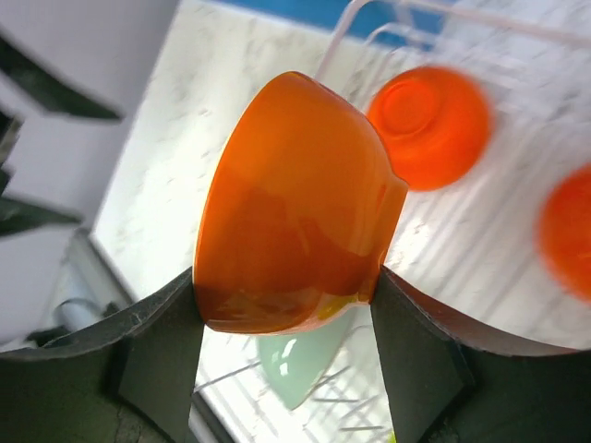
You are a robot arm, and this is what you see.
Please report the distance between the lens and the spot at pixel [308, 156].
115 millimetres.
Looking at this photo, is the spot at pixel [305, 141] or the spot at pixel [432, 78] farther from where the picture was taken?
The spot at pixel [432, 78].
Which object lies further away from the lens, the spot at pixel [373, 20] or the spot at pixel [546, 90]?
The spot at pixel [373, 20].
